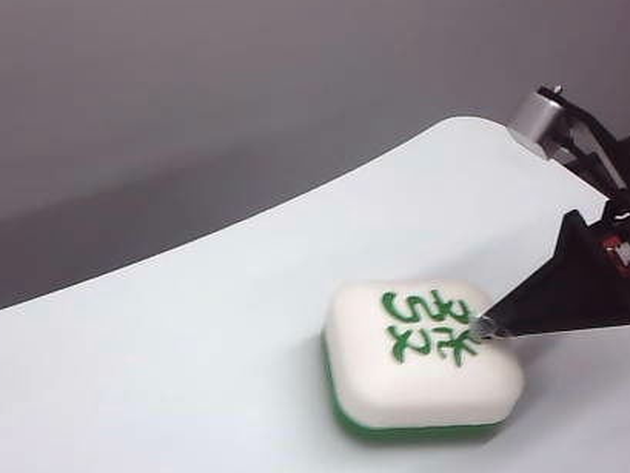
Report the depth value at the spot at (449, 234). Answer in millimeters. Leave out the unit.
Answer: 552
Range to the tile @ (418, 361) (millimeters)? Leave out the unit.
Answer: 375
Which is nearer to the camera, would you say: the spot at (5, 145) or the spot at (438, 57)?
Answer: spot at (5, 145)
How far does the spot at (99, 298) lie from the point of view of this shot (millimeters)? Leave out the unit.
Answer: 440
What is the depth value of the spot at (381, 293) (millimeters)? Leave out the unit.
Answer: 409
